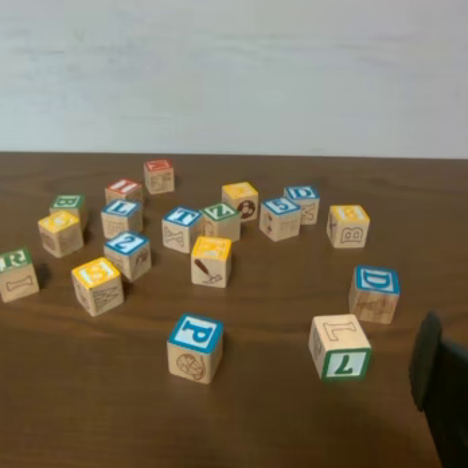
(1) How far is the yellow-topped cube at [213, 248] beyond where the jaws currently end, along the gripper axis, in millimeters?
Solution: roughly 257 mm
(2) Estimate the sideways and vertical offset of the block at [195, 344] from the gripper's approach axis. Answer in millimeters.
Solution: right: 3 mm, down: 117 mm
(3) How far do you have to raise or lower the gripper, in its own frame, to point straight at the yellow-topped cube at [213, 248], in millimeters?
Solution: down: 101 mm
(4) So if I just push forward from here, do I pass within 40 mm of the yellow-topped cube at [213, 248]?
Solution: no
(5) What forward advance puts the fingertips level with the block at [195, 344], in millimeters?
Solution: roughly 153 mm
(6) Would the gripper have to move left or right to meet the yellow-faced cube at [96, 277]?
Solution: left
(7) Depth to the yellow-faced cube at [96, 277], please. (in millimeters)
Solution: roughly 343 mm
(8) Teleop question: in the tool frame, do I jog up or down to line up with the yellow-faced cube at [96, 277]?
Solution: down
